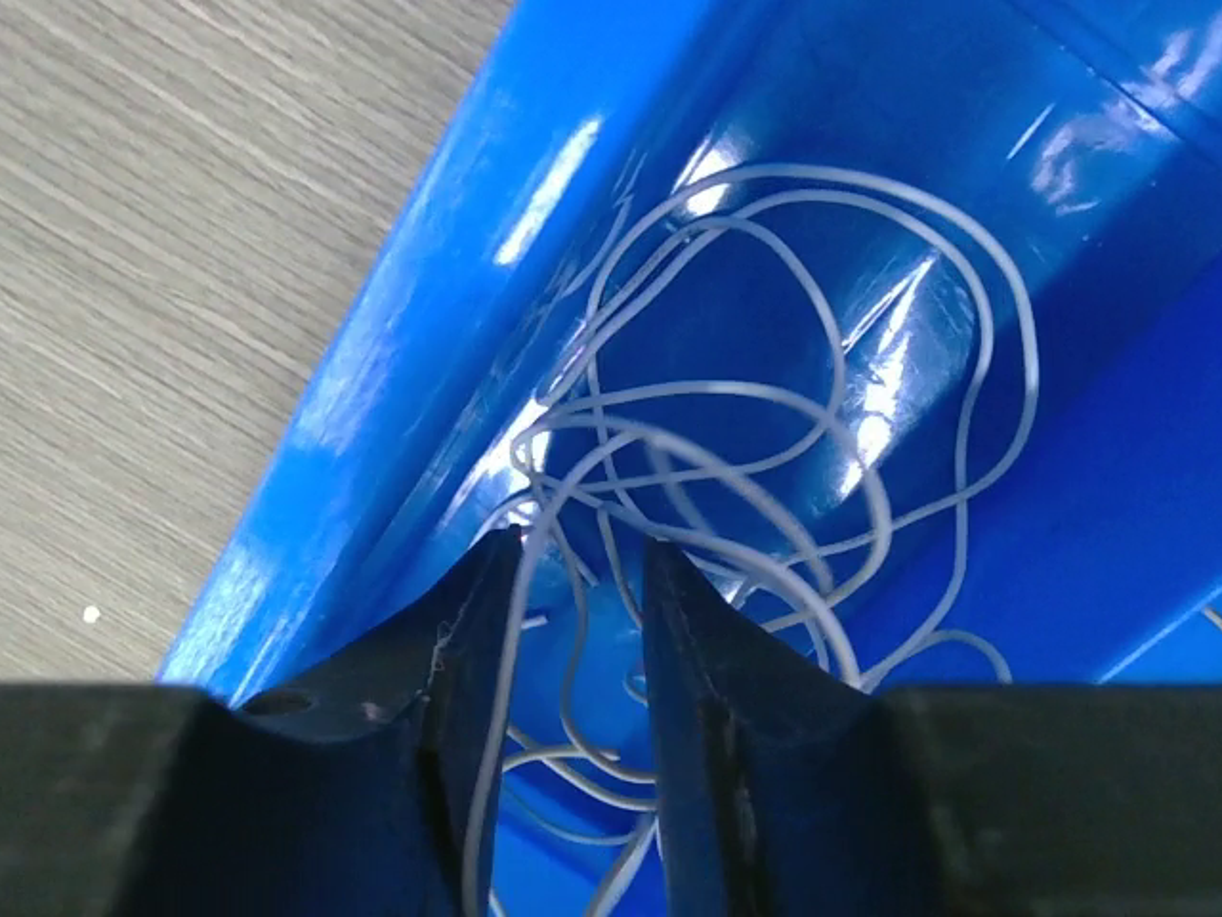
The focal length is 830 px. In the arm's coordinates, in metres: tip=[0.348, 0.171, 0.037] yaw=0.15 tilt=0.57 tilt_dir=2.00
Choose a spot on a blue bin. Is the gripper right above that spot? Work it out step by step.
Blue bin: at (1159, 138)
Where the gripper would land: (593, 518)
Gap right in the picture ~ 0.088 m
Gap up in the picture ~ 0.072 m
Picture right, in the arm's axes = (cos(yaw), sin(yaw)) = (cos(0.15), sin(0.15)) = (0.989, 0.149)
Picture up, in the arm's axes = (-sin(yaw), cos(yaw)) = (-0.149, 0.989)
Move = gap right * picture right + gap up * picture up = 0.088 * (0.989, 0.149) + 0.072 * (-0.149, 0.989) = (0.076, 0.084) m
Target = tip + move = (0.348, 0.171) + (0.076, 0.084) = (0.424, 0.255) m
Length of the move = sqrt(0.076**2 + 0.084**2) = 0.113 m
Lined up (within 0.02 m)? 0.113 >= 0.02, so no
